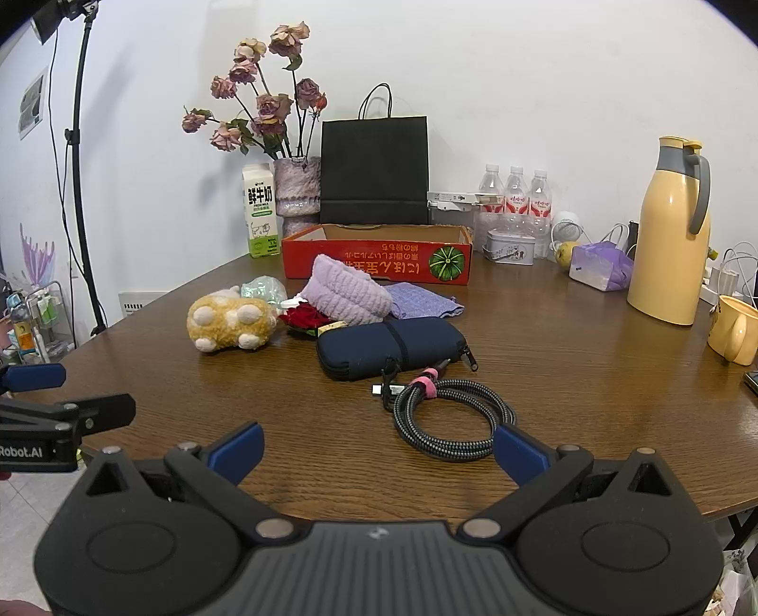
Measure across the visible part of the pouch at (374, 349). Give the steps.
Physical size: about 14.2 cm
Endpoints: (318, 354), (466, 341)
Size in the image = sqrt((466 - 318)^2 + (354 - 341)^2) = 149 px
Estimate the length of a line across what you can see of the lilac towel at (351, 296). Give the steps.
Physical size: about 9.6 cm
Endpoints: (310, 278), (388, 313)
Size in the image = sqrt((388 - 310)^2 + (313 - 278)^2) = 85 px
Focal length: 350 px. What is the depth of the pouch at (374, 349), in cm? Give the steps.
Depth = focal length * physical size / size in the image = 350 * 14.2 / 149 = 33.4 cm
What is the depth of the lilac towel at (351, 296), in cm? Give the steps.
Depth = focal length * physical size / size in the image = 350 * 9.6 / 85 = 39.5 cm
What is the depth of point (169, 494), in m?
0.074
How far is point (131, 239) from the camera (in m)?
1.052
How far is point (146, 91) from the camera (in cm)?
78.8
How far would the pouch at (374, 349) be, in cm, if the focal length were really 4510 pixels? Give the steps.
Depth = focal length * physical size / size in the image = 4510 * 14.2 / 149 = 429.8 cm
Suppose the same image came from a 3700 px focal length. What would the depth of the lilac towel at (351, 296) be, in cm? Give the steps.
Depth = focal length * physical size / size in the image = 3700 * 9.6 / 85 = 417.9 cm
